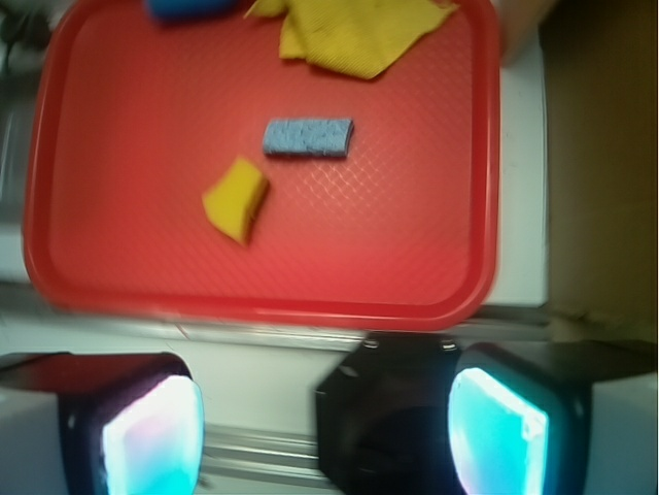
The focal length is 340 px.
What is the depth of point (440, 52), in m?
0.274
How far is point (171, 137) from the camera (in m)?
0.299
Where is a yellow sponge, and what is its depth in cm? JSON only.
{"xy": [238, 199], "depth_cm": 27.7}
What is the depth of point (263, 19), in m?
0.292
